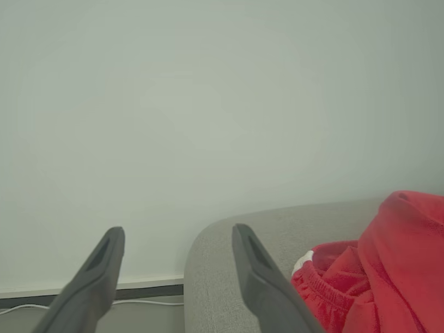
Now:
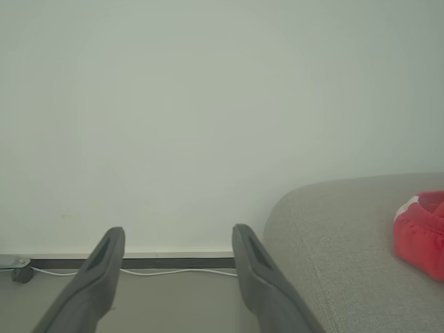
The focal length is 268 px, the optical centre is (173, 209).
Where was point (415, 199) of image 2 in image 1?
[310, 255]
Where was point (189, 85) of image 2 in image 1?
[98, 113]
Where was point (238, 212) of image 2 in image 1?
[164, 243]
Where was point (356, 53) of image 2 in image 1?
[266, 81]
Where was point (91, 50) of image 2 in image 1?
out of view
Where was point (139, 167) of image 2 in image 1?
[54, 199]
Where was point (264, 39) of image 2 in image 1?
[173, 66]
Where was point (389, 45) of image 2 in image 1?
[297, 74]
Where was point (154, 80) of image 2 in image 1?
[59, 107]
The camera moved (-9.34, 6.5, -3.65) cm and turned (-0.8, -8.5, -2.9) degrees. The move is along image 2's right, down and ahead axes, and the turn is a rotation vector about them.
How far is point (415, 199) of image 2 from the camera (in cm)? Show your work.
Same point in image 1: (310, 255)
Lens distortion: too large to triangulate
Depth by eye ≈ 30.0 cm
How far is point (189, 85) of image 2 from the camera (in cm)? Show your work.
Same point in image 1: (98, 113)
Lens distortion: small
Without the rotation = (98, 113) rotated by (0.8, 8.5, 2.9) degrees = (144, 109)
Parallax in x = 144 - 189 = -45 px
Pixels from centre = 144 - 173 = -29 px
Depth = (focal length * move right - pixels from centre * move ahead) / parallax = (268 * (-9.34) - (-29) * (-3.65)) / (-45) = (-2503.12 - 105.85) / (-45) = -2608.97 / (-45) = 58.0 cm
